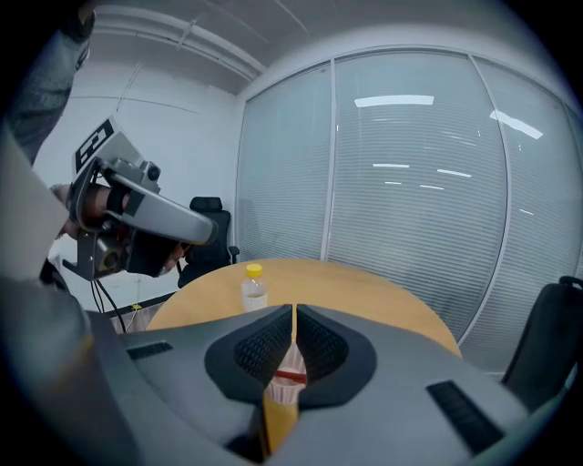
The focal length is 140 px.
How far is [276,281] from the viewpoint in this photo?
611 mm

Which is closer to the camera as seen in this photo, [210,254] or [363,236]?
[363,236]

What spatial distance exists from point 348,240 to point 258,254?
36.49 inches

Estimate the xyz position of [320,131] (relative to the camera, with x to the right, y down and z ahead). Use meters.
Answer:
(0.199, -0.749, 0.861)

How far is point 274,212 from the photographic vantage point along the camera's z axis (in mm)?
1201

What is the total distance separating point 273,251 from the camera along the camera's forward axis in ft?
4.158

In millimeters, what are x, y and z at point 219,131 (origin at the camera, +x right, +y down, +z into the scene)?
(-925, -1283, 1366)

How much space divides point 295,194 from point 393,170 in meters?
0.693

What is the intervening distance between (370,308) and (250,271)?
45.3 cm

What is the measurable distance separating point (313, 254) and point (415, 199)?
2.458 ft

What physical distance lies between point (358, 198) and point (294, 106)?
0.995 m

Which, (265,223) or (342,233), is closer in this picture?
(342,233)

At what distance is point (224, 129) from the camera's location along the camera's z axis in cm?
140.5

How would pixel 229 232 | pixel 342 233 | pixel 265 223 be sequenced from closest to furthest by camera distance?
pixel 342 233, pixel 265 223, pixel 229 232

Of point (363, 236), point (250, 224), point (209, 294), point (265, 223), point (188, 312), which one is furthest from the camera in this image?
point (250, 224)

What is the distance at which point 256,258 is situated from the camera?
143.9cm

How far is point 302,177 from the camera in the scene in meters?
0.996

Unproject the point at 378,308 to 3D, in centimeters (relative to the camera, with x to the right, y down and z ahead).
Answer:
(32.6, 28.4, 43.8)

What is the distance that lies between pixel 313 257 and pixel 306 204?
40.0 cm

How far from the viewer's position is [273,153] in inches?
44.73

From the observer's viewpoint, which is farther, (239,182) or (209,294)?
(239,182)

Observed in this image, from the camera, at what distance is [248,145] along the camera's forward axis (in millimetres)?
1329

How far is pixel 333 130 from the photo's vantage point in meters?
0.795
